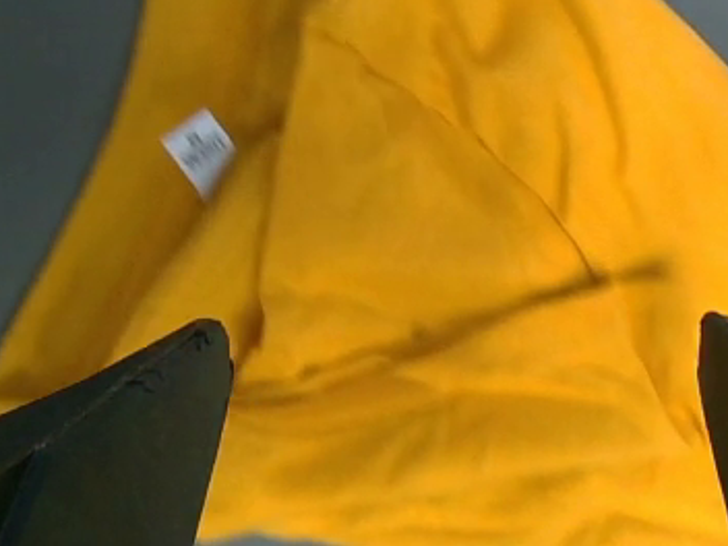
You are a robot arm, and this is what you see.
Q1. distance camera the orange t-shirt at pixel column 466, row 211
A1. 8.6 inches.

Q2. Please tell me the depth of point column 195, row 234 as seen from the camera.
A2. 7.7 inches.

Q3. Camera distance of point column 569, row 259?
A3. 9.2 inches.

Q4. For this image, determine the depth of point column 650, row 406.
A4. 9.5 inches.

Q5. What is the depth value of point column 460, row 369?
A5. 9.0 inches.

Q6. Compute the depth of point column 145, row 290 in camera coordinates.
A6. 8.0 inches.

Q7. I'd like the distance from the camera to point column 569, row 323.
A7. 9.2 inches.

